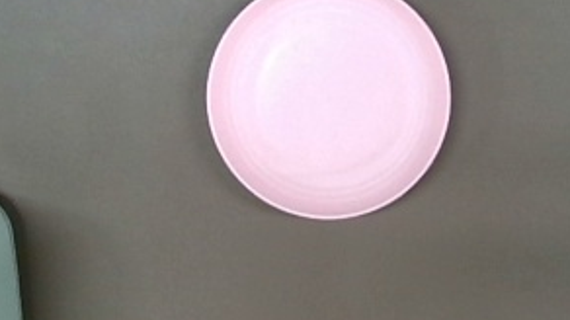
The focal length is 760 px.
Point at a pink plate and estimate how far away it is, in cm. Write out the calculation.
Pixel: (328, 73)
Endpoints: (207, 97), (449, 97)
Size in the image = 449 − 207 = 242 px
Physical size ≈ 20.1 cm
Depth = focal length × physical size ÷ size in the image = 760 × 20.1 ÷ 242 = 63.1 cm
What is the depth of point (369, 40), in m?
0.631
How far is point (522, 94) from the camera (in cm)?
64.0
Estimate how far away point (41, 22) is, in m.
0.640
